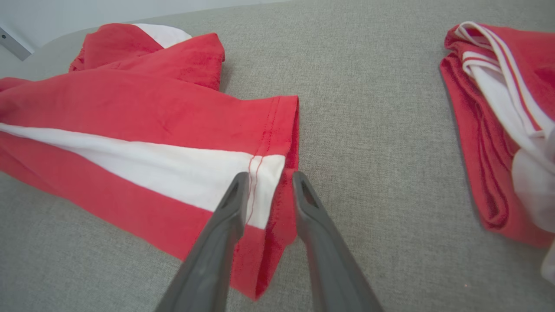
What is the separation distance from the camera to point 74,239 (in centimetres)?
15.3

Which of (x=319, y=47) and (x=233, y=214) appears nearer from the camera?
(x=233, y=214)

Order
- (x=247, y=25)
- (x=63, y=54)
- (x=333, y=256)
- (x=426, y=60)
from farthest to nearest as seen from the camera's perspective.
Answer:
(x=63, y=54)
(x=247, y=25)
(x=426, y=60)
(x=333, y=256)

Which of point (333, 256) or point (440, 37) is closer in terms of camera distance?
point (333, 256)

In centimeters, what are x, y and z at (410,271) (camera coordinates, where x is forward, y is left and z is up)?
(10.4, -6.7, -5.8)

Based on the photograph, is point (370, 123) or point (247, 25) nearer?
point (370, 123)

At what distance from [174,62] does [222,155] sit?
0.094 m

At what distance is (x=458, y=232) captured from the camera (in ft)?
0.350

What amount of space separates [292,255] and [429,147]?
4.14 inches

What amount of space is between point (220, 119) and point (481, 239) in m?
0.160

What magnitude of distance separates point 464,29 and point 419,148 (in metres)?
0.096

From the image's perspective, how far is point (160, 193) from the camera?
0.128 metres

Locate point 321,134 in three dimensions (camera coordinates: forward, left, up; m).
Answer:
(0.147, -0.031, 0.015)

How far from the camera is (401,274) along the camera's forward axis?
105 mm

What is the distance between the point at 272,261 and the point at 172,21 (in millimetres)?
340

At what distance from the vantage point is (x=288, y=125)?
13.6 cm

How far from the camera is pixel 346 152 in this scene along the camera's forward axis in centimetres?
13.7

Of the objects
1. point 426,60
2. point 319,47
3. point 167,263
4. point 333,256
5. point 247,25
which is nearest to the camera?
point 333,256

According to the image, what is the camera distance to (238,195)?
83 millimetres

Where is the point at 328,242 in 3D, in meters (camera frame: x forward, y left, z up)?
(0.065, -0.016, -0.027)

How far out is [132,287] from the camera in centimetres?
12.8

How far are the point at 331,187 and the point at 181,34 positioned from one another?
0.205m

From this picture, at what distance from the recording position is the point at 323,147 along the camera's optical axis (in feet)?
0.465
